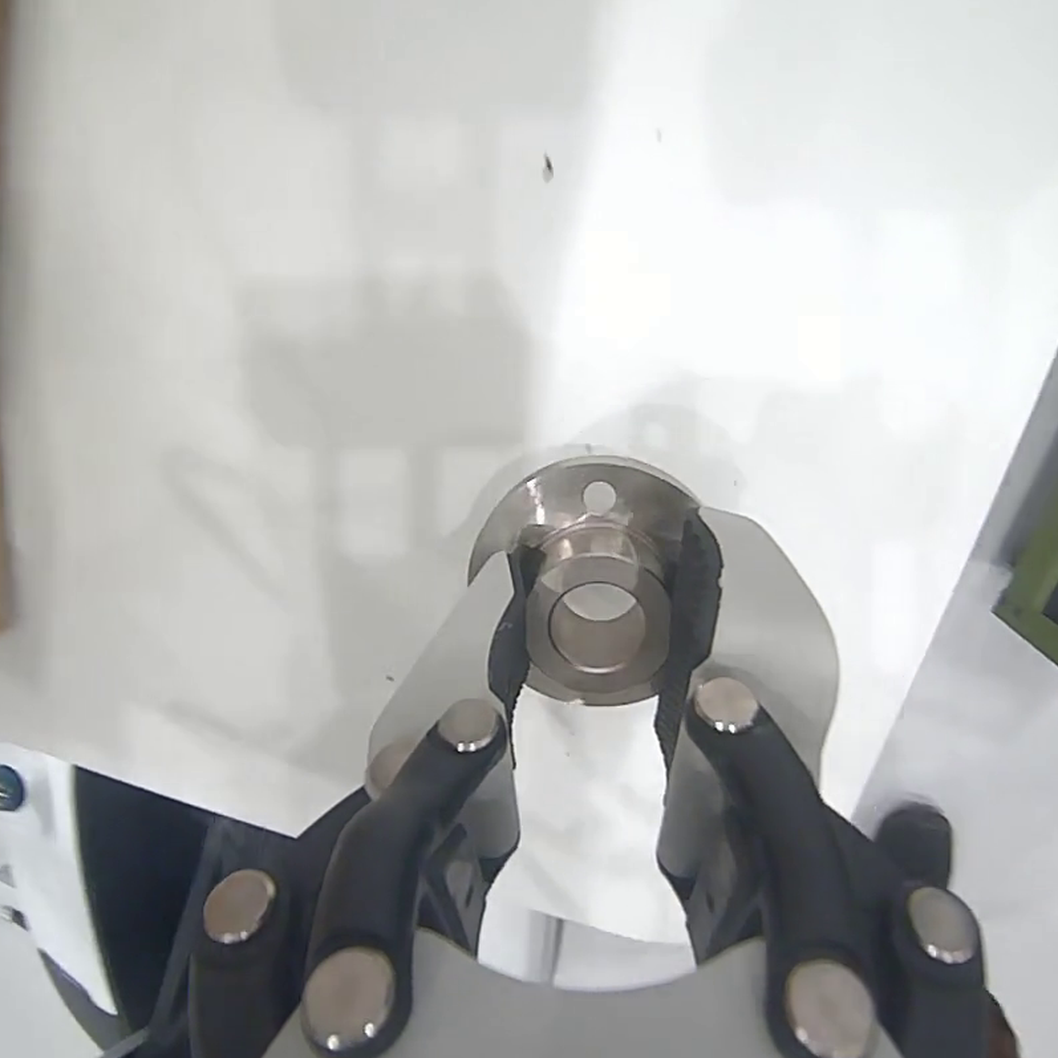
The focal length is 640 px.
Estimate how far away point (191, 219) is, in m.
0.150
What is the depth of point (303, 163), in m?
0.142
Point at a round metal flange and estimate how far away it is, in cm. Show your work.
Location: (602, 521)
Endpoints: (551, 695), (598, 456)
Size in the image = sqrt((598 - 551)^2 + (695 - 456)^2) = 244 px
True size ≈ 5.0 cm
Depth = focal length * true size / size in the image = 640 * 5.0 / 244 = 13.1 cm
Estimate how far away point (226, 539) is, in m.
0.176
